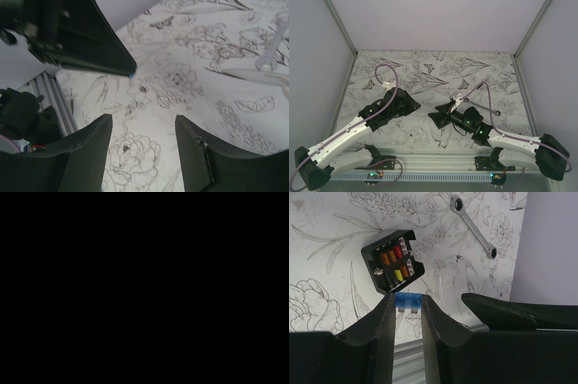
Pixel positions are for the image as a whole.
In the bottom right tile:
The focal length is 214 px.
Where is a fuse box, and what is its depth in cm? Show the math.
Location: (393, 262)
Opposite edges: (385, 237), (405, 286)
Size in pixels = √((405 - 385)² + (286 - 237)²) = 53 px
True size ≈ 8.8 cm
Depth = focal length × true size / size in pixels = 214 × 8.8 / 53 = 35.5 cm
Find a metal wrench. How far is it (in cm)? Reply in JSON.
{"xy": [476, 232], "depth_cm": 51.8}
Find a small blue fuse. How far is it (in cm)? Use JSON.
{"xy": [407, 299], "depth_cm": 14.5}
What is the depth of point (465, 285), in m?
0.53
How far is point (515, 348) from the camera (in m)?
0.03
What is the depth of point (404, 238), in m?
0.35
